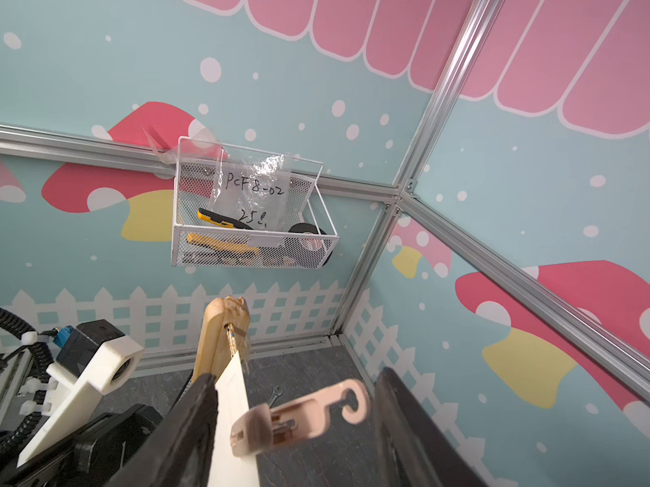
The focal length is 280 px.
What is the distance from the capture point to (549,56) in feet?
1.550

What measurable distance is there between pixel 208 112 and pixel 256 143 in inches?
3.66

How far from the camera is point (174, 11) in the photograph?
343 mm

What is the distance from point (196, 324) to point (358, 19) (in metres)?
0.660

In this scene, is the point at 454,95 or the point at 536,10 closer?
the point at 536,10

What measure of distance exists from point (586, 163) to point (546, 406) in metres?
0.336

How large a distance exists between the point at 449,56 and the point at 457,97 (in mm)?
72

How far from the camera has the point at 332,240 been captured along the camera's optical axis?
45.8 centimetres

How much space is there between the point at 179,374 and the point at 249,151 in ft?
1.522

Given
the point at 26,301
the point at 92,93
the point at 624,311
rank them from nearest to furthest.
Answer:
the point at 92,93 < the point at 624,311 < the point at 26,301

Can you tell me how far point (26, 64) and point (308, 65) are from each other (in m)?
0.381

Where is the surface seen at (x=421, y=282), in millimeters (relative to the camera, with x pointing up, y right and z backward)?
(-78, 207, -657)

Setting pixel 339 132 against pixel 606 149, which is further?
pixel 339 132

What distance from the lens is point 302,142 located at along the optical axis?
52.4 centimetres

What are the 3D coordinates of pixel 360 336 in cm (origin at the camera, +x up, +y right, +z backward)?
(-24.1, 9.2, -81.6)

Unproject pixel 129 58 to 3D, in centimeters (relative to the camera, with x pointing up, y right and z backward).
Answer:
(23.3, -26.5, -34.4)

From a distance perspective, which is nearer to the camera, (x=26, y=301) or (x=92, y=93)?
(x=92, y=93)

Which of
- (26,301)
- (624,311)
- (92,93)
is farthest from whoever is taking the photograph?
(26,301)

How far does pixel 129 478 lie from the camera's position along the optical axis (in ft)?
0.192

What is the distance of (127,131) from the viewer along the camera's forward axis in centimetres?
38.4

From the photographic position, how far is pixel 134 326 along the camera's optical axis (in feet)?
1.868

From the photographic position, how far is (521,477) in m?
0.497

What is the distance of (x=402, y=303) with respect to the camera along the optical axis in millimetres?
700
